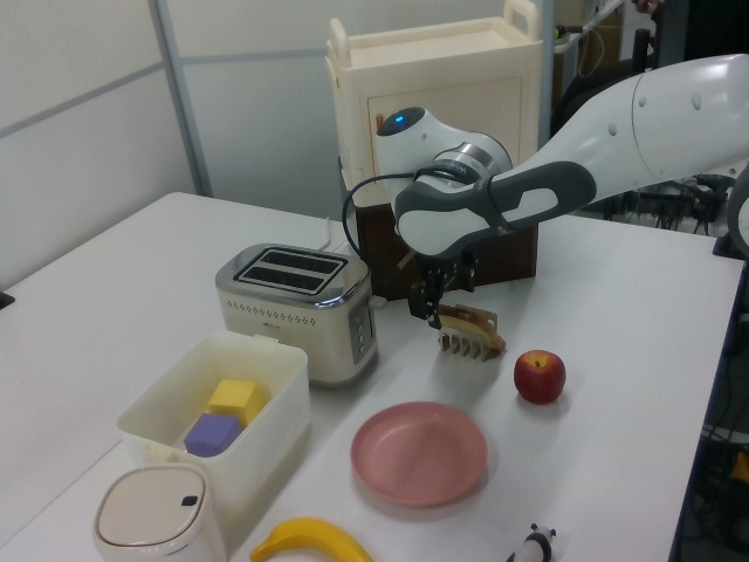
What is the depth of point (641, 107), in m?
0.68
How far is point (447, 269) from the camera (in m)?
1.08
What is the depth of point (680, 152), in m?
0.66
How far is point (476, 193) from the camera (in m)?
0.78
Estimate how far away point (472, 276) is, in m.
1.14
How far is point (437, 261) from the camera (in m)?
1.03
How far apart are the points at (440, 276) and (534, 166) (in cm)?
35.0
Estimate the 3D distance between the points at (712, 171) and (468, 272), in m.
0.48
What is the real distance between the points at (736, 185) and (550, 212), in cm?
19.3
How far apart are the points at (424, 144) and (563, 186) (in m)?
0.23
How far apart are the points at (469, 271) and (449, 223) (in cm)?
31.3
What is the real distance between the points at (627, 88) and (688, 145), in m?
0.09
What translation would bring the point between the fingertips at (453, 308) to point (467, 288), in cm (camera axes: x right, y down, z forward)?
2.5, -3.2, 1.8
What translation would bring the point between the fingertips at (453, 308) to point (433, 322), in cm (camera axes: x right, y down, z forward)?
-3.5, 2.0, -4.3
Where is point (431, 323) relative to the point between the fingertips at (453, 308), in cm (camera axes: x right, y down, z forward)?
-3.9, 2.2, -4.0
